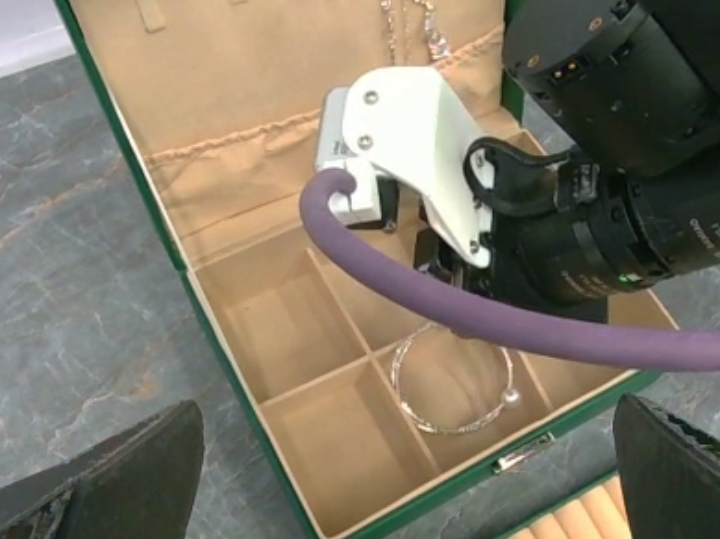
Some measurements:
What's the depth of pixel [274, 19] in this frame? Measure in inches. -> 14.1 in from the camera.
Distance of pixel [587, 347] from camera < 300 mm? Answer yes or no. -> yes
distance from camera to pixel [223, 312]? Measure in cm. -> About 45.0 cm from the camera.
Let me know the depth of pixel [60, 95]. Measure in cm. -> It's about 53.7 cm away.
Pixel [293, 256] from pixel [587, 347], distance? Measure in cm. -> That's roughly 30.9 cm.
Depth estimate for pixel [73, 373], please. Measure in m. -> Roughly 0.436 m from the viewpoint.
